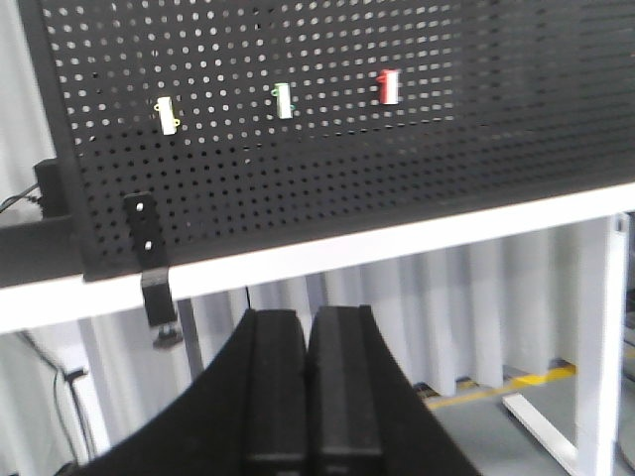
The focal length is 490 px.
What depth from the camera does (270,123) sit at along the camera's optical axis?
1.847ft

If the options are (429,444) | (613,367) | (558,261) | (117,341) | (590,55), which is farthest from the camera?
(558,261)

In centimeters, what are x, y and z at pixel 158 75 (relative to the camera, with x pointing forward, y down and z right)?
(52.7, -15.1, -15.9)

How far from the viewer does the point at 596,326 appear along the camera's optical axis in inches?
41.73

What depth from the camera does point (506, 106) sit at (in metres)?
0.621

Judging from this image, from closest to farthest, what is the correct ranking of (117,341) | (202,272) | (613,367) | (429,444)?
(429,444)
(202,272)
(613,367)
(117,341)

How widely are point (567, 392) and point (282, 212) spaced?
4.584 ft

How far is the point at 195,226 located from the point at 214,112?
134 millimetres

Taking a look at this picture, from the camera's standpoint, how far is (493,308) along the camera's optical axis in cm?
151.3

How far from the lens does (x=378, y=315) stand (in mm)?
1459

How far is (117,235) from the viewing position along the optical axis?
22.24 inches

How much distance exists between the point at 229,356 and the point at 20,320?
1.777 feet

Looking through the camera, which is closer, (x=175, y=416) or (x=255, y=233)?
(x=175, y=416)

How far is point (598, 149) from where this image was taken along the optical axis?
0.669m

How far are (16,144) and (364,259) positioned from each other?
3.270 ft

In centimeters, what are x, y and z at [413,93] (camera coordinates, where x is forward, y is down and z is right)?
(59.1, -14.8, 12.7)

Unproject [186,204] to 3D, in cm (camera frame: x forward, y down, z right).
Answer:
(56.9, -1.4, -14.0)

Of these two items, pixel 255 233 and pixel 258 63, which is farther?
pixel 255 233

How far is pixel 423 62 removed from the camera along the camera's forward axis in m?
0.583

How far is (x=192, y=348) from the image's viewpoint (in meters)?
1.337

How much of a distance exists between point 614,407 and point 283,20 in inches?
43.91

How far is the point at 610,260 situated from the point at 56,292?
96.1cm
